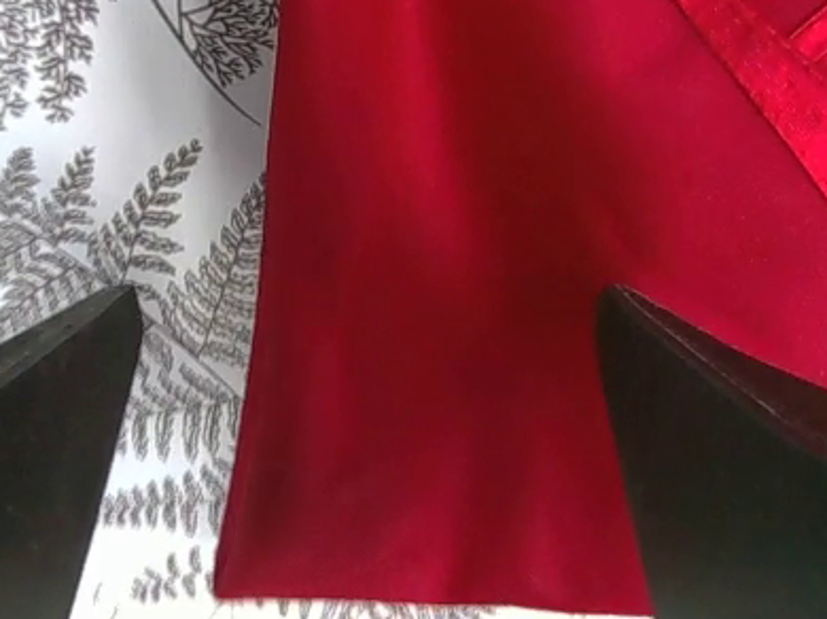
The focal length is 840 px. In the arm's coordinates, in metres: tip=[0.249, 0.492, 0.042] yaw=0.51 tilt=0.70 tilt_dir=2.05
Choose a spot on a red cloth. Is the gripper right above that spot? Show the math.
Red cloth: at (664, 11)
Where the gripper would land: (363, 284)
Error right in the picture ~ 0.057 m
Error up in the picture ~ 0.052 m
Picture right, in the arm's axes = (cos(yaw), sin(yaw)) = (cos(0.51), sin(0.51)) = (0.873, 0.488)
Picture up, in the arm's axes = (-sin(yaw), cos(yaw)) = (-0.488, 0.873)
Move = error right * picture right + error up * picture up = 0.057 * (0.873, 0.488) + 0.052 * (-0.488, 0.873) = (0.024, 0.073) m
New position = tip + move = (0.249, 0.492) + (0.024, 0.073) = (0.273, 0.565) m
Length of the move = sqrt(0.024**2 + 0.073**2) = 0.077 m
Lined up (within 0.02 m)? 0.077 >= 0.02, so no
